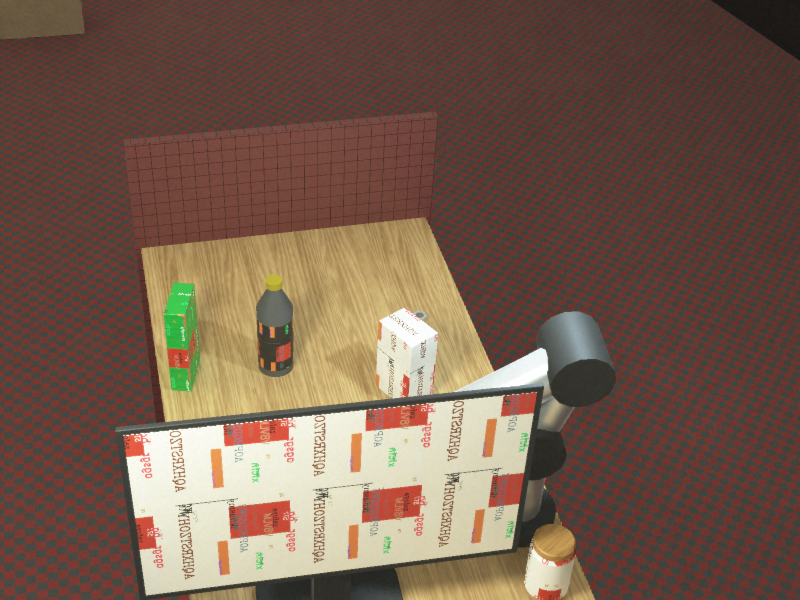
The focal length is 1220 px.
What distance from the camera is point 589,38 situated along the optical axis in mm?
5040

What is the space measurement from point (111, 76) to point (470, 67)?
138.3 cm

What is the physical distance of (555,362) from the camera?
1.746m

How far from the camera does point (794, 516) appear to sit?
3.087 meters

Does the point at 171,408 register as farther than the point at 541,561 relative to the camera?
Yes

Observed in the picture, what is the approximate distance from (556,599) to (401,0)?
149.13 inches

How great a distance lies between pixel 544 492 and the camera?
6.593ft

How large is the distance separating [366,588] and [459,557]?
16.8cm

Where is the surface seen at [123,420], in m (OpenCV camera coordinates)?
(-0.733, 0.320, 3.240)

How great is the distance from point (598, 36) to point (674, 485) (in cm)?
247.3

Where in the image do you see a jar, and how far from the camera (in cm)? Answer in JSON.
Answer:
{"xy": [550, 562], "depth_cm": 182.3}

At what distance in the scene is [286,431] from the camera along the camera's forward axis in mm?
1567

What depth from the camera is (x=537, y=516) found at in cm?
196.9

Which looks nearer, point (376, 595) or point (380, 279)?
point (376, 595)

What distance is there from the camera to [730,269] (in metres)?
3.870

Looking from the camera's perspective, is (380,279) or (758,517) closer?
(380,279)

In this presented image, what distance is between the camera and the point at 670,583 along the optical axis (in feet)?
9.539

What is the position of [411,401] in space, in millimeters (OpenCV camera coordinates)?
(15, 131, 1577)
